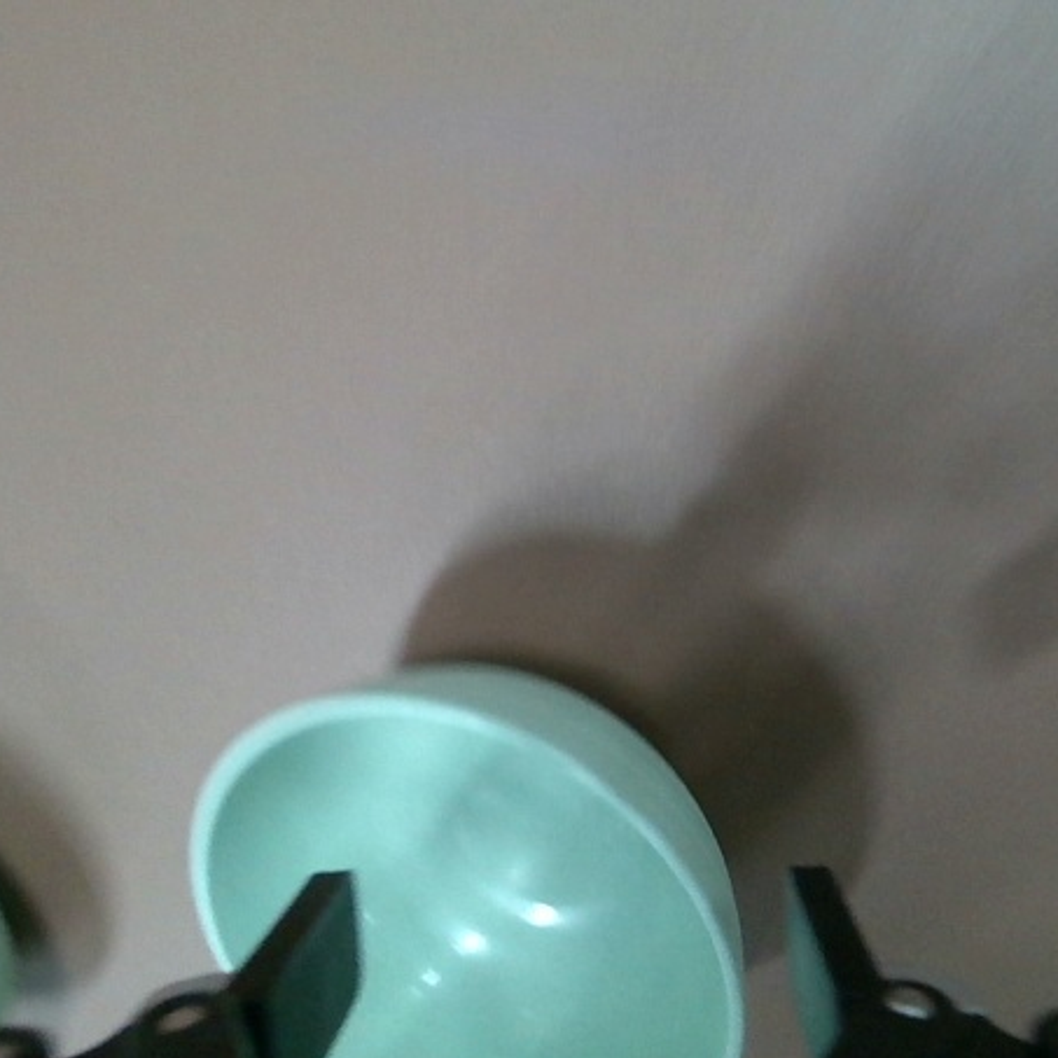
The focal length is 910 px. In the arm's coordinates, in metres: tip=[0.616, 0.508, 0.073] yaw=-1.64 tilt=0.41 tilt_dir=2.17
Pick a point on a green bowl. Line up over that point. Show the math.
Green bowl: pixel (552, 944)
Spot straight below the gripper: (653, 749)
Offset right in the image ≈ -0.029 m
Offset up in the image ≈ -0.066 m
Image right, in the arm's axes = (cos(yaw), sin(yaw)) = (cos(-1.64), sin(-1.64)) = (-0.069, -0.998)
Image up, in the arm's axes = (-sin(yaw), cos(yaw)) = (0.998, -0.069)
Move = offset right * image right + offset up * image up = -0.029 * (-0.069, -0.998) + (-0.066) * (0.998, -0.069) = (-0.064, 0.033) m
Target = tip + move = (0.616, 0.508) + (-0.064, 0.033) = (0.552, 0.541) m
Distance to move = sqrt((-0.064)^2 + 0.033^2) = 0.072 m
Lined up already (within 0.02 m)? 0.072 >= 0.02, so no
